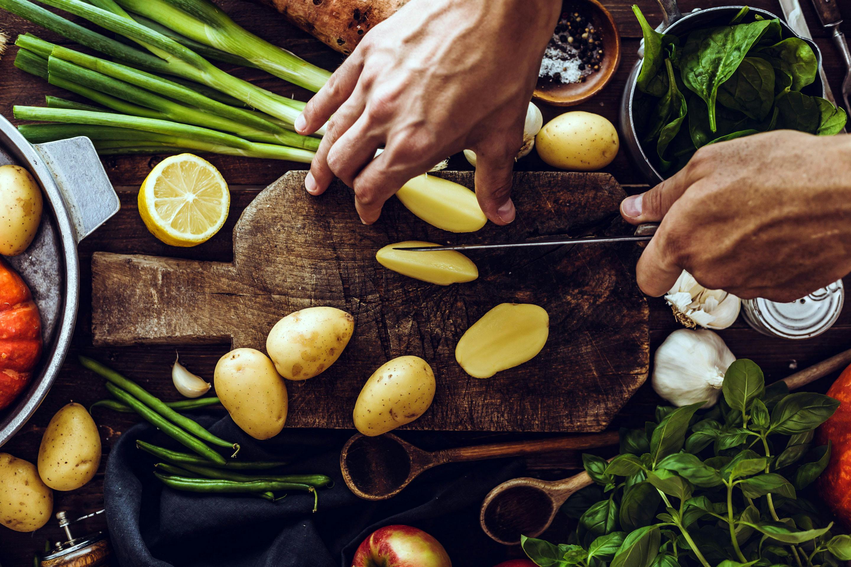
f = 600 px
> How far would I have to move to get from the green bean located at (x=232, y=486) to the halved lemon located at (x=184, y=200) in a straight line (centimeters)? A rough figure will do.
Straight line: 21 centimeters.
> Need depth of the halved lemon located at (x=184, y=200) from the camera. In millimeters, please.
Roughly 441 millimeters from the viewpoint.
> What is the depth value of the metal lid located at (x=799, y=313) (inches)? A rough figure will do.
The camera is 18 inches from the metal lid located at (x=799, y=313).
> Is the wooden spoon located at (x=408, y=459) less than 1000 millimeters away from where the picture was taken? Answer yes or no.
Yes
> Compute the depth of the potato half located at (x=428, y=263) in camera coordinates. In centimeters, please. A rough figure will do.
I'd estimate 43 centimeters.
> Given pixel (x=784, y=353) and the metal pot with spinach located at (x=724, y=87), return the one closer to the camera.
It's the metal pot with spinach located at (x=724, y=87).
